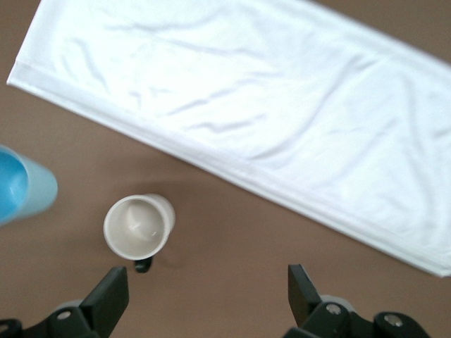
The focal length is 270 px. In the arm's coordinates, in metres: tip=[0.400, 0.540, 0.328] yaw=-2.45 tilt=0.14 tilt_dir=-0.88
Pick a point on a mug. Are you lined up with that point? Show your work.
Mug: at (137, 227)
Spot straight below the gripper: (219, 207)
Offset right in the picture ≈ -0.140 m
Offset up in the picture ≈ -0.031 m
Picture right, in the arm's axes = (cos(yaw), sin(yaw)) = (cos(-2.45), sin(-2.45)) = (-0.770, -0.638)
Picture up, in the arm's axes = (-sin(yaw), cos(yaw)) = (0.638, -0.770)
Move = offset right × picture right + offset up × picture up = -0.140 × (-0.770, -0.638) + (-0.031) × (0.638, -0.770) = (0.088, 0.113) m
Target = tip + move = (0.400, 0.540) + (0.088, 0.113) = (0.488, 0.653) m
Distance to move = √(0.088² + 0.113²) = 0.143 m
Lined up (within 0.02 m)? 0.143 ≥ 0.02, so no
